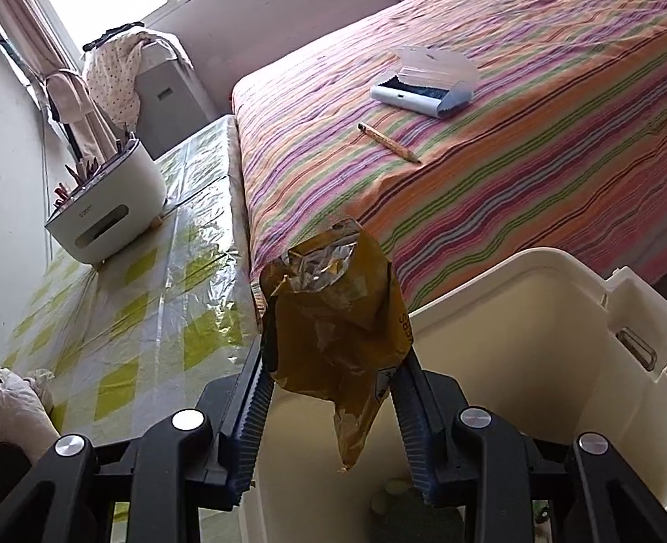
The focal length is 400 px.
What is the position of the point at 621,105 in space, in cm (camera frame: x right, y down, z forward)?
(33.0, -18.1, 34.2)

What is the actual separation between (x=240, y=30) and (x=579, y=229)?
8.634ft

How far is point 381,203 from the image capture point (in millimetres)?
342

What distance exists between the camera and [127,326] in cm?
39.3

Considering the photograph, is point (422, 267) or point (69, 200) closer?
point (422, 267)

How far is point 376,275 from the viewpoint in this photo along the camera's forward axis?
10.5cm

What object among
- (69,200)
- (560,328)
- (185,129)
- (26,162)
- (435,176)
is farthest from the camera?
(185,129)

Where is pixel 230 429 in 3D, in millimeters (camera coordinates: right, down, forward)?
(-22, 34, 80)

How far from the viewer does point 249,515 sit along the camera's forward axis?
0.171 meters

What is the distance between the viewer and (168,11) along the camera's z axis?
6.860ft

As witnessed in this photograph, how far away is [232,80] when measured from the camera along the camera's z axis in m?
2.473

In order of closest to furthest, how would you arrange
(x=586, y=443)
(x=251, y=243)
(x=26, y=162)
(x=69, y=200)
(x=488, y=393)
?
(x=586, y=443)
(x=488, y=393)
(x=251, y=243)
(x=69, y=200)
(x=26, y=162)

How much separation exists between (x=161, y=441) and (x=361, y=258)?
65mm

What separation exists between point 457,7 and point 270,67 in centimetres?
74.1

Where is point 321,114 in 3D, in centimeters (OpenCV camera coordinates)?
(-1.9, -24.2, 59.2)

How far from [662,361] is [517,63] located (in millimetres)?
412

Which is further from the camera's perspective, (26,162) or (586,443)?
(26,162)

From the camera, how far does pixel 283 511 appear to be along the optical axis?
0.631 feet

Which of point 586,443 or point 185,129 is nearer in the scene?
point 586,443

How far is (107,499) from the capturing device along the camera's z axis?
0.217ft

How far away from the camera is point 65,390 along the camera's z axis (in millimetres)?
357

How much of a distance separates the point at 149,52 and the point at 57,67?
57.1 cm

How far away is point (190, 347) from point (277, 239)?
0.141 metres
